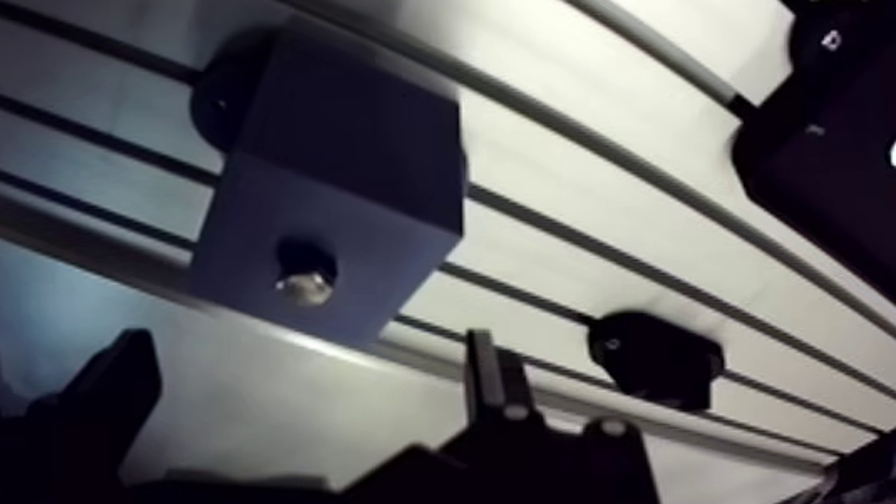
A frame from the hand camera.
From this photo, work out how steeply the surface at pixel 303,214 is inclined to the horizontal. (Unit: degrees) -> 2
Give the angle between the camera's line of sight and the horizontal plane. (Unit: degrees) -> 42
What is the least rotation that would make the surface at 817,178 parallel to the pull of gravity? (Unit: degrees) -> 88
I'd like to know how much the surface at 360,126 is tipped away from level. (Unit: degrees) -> 90
